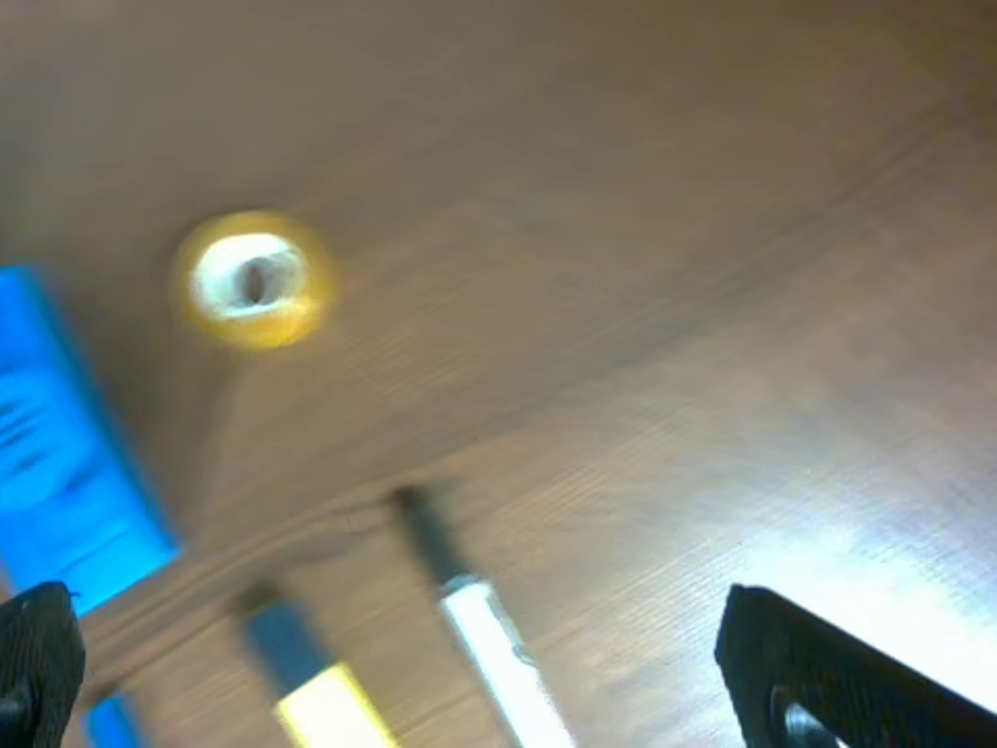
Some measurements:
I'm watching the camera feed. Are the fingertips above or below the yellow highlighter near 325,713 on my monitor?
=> The fingertips appear above the yellow highlighter near 325,713 in the shot.
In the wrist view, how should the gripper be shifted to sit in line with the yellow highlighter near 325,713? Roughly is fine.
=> Depth aside, aligning with the yellow highlighter near 325,713 needs a move of 3 cm to the left and 16 cm down.
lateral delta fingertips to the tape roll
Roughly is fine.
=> The TCP must translate sideways to align with the tape roll, by 7 cm to the left.
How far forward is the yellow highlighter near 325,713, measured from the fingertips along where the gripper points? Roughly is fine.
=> Depth-wise, along the approach, the yellow highlighter near 325,713 lies in front of the fingers by 11 cm.
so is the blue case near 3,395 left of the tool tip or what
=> Yep.
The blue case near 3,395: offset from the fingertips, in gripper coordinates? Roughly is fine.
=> Using the gripper's own axes, the move from the fingertips to the blue case near 3,395 is 16 cm to the left, 5 cm down and 17 cm forward.
